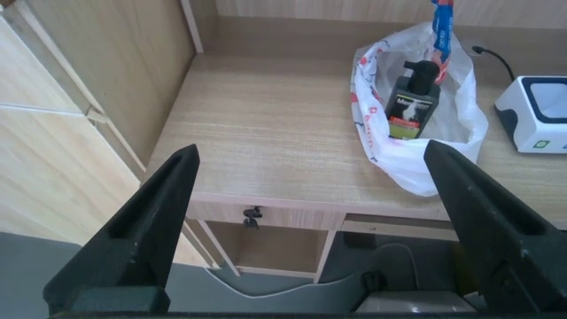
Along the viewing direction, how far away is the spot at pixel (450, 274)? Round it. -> 1.03 metres
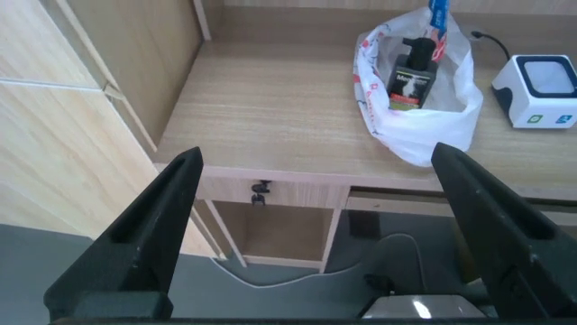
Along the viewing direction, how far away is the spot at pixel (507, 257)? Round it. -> 0.09 metres
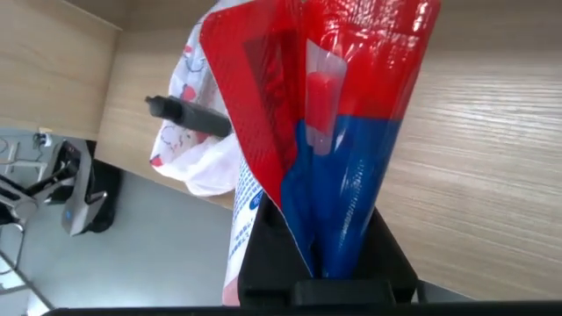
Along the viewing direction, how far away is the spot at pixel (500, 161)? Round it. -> 0.31 metres
